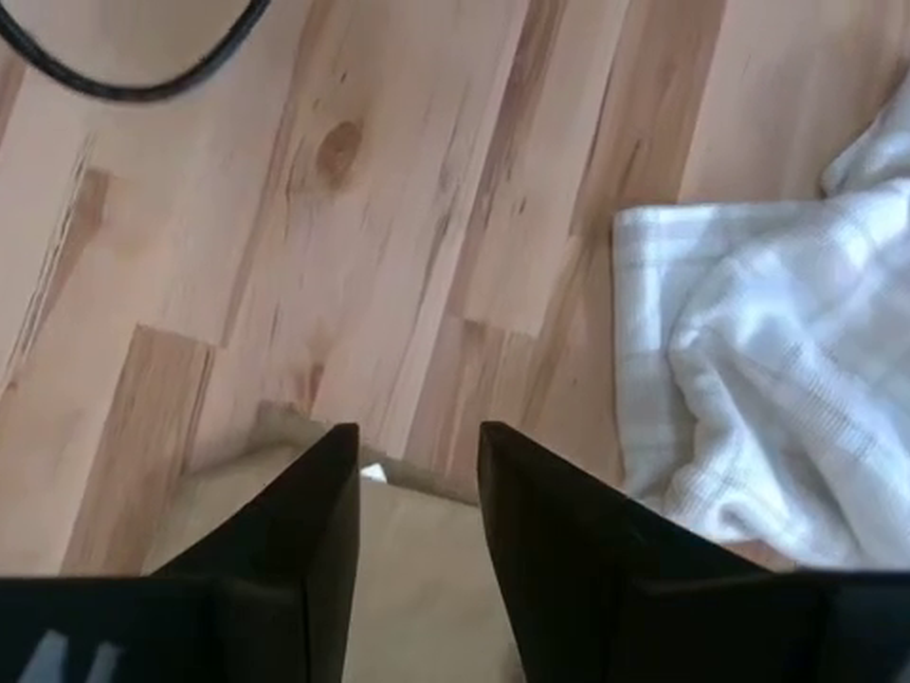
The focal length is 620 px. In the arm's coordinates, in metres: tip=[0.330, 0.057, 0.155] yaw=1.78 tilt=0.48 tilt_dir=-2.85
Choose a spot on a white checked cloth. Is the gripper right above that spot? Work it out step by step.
White checked cloth: pixel (812, 361)
Spot straight below the gripper: (406, 427)
Offset right in the picture ≈ 0.160 m
Offset up in the picture ≈ 0.027 m
Picture right, in the arm's axes = (cos(yaw), sin(yaw)) = (cos(1.78), sin(1.78)) = (-0.208, 0.978)
Picture up, in the arm's axes = (-sin(yaw), cos(yaw)) = (-0.978, -0.208)
Move = offset right * picture right + offset up * picture up = 0.160 * (-0.208, 0.978) + 0.027 * (-0.978, -0.208) = (-0.060, 0.151) m
Goal = tip + move = (0.330, 0.057) + (-0.060, 0.151) = (0.270, 0.208) m
Distance to move = sqrt((-0.060)^2 + 0.151^2) = 0.162 m
Lined up (within 0.02 m)? 0.162 >= 0.02, so no
